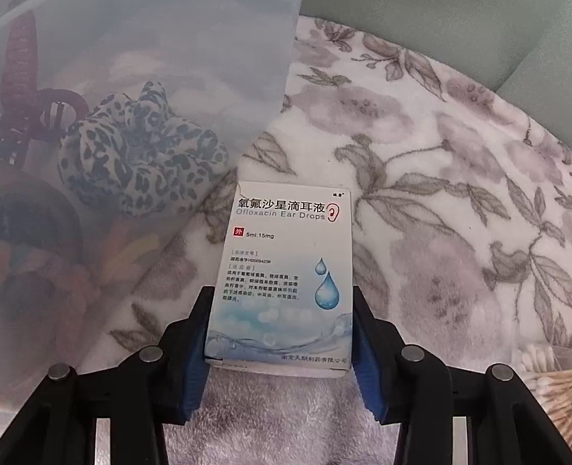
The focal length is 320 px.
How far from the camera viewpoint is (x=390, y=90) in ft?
0.54

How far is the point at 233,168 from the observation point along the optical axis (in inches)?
5.04

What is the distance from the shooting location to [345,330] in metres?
0.09

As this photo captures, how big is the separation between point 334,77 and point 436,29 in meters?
0.08

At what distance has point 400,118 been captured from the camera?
0.498 feet

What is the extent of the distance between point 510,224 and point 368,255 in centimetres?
8.1

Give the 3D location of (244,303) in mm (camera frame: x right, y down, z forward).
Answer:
(-13, 22, 96)

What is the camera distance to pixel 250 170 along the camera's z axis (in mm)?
128

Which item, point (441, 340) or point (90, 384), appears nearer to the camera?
point (90, 384)

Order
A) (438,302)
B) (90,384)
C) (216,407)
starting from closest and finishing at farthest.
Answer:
(90,384)
(216,407)
(438,302)

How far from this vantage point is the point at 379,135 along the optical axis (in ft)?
0.47

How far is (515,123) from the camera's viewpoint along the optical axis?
0.504 feet

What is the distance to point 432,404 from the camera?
58mm

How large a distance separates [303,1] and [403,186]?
0.15m

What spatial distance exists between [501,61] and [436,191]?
0.11 meters

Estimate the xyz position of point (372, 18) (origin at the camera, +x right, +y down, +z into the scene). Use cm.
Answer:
(5.7, -13.6, 16.4)

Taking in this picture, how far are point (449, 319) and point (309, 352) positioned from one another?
5.6cm

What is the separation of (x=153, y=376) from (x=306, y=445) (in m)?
0.05

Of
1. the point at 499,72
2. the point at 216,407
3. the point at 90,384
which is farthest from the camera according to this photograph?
the point at 499,72

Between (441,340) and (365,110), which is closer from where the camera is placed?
(441,340)

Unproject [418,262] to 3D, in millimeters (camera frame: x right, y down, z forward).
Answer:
(51, 12, 114)

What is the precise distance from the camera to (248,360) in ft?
0.29

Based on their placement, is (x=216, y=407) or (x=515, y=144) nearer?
(x=216, y=407)
